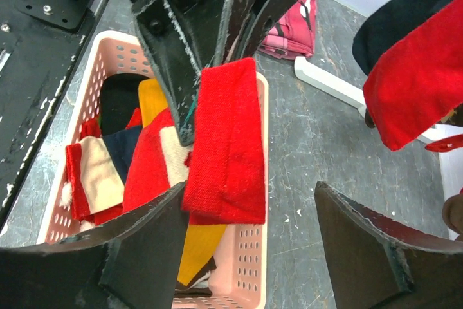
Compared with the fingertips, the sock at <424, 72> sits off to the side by 5.2 in to the right.
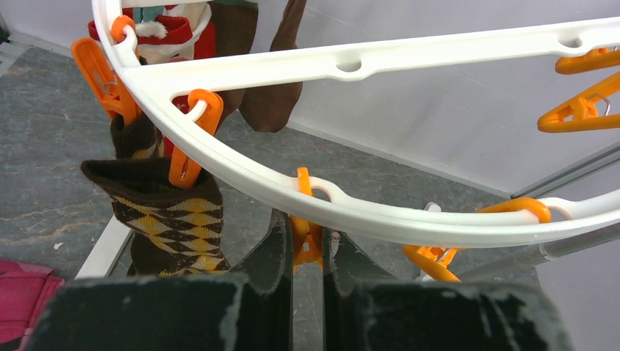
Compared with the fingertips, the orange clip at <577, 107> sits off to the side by 6.5 in to the right.
